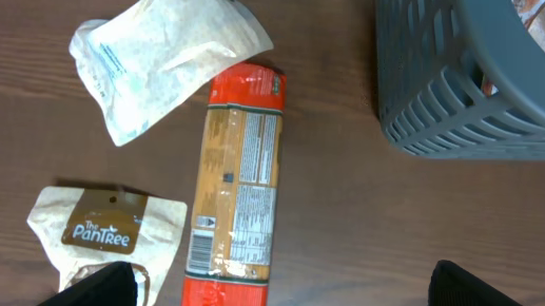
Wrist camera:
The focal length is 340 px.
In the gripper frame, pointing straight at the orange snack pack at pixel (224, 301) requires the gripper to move down.
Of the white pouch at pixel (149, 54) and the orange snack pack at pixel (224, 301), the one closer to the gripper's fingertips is the orange snack pack.
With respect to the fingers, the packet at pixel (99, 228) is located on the left.
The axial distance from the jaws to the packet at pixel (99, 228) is 21.1 centimeters.
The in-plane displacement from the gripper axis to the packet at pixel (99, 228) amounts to 17.6 centimeters to the left and 14.3 centimeters down.
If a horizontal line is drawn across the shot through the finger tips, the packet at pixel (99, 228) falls above it.
